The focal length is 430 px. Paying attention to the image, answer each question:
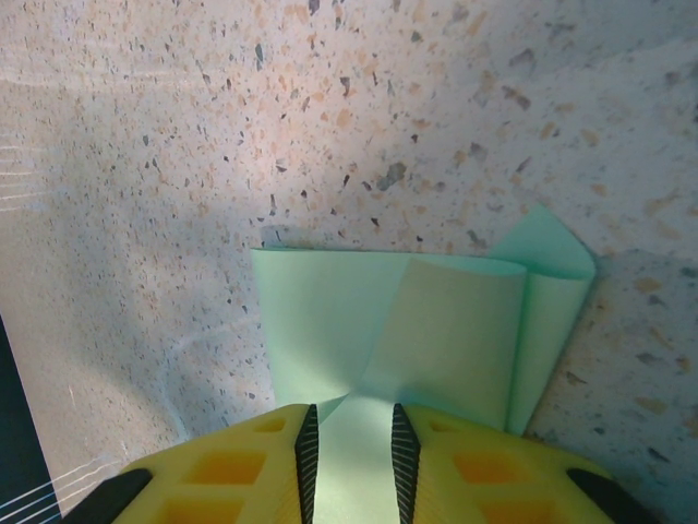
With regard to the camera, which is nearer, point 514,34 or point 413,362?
point 514,34

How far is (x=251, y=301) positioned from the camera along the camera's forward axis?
126 millimetres

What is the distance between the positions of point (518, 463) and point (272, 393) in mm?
82

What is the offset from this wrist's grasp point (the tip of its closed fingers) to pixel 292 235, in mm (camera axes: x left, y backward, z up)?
(16, -13, 42)

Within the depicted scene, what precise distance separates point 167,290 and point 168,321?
14mm

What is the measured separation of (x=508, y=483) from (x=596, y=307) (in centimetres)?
2.8

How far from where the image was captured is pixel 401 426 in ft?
0.27

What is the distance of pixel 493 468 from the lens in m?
0.07

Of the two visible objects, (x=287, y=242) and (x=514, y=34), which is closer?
(x=514, y=34)

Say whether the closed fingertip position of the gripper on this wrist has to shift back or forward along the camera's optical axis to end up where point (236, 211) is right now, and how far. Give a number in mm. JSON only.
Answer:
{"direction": "forward", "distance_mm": 28}

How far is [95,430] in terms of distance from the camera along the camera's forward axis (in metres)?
0.33

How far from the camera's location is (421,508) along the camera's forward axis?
6.4 cm

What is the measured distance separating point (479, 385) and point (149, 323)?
15.9 centimetres

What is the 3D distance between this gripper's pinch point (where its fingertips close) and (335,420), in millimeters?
18

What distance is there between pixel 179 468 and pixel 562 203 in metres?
0.07

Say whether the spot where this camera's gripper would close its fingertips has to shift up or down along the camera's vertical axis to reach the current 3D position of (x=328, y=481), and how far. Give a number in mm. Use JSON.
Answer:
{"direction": "down", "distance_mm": 26}

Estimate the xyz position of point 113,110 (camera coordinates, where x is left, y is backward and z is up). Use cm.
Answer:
(9.1, -16.3, 6.0)

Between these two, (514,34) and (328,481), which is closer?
(514,34)

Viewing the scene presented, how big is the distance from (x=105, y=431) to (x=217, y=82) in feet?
0.96

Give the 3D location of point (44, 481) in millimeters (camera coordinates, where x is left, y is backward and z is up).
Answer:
(486, -671, -342)

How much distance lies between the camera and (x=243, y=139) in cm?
11.0

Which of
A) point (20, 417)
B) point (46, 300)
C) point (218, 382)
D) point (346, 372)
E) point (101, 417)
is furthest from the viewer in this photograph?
point (20, 417)

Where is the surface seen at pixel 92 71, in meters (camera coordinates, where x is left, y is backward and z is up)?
(0.104, -0.169, 0.078)

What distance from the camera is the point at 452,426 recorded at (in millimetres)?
77

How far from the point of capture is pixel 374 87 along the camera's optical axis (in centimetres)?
7.9

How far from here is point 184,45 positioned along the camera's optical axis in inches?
4.70

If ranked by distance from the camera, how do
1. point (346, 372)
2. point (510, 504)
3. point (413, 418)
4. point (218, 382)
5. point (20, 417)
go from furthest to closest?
point (20, 417), point (218, 382), point (346, 372), point (413, 418), point (510, 504)
